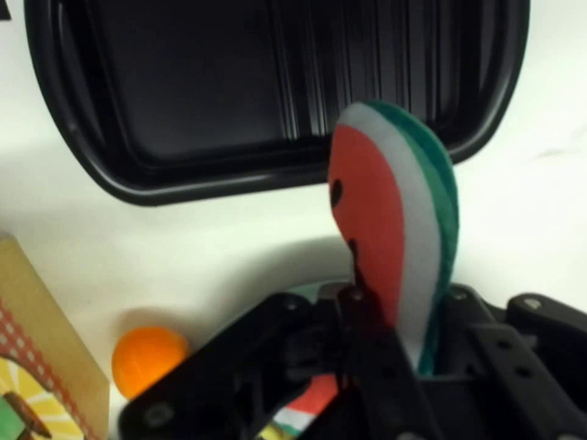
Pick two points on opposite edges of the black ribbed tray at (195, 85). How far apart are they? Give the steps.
Real size ~ 24.9 cm
Edge pixels: (46, 103), (509, 103)
Apparent size = 509 - 46 = 463 px
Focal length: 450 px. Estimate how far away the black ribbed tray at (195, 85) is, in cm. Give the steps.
Depth = focal length * real size / apparent size = 450 * 24.9 / 463 = 24.2 cm
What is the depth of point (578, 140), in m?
0.282
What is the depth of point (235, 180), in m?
0.263
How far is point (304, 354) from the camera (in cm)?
12.0
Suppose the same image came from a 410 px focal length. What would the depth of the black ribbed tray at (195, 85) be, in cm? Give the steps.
Depth = focal length * real size / apparent size = 410 * 24.9 / 463 = 22.0 cm
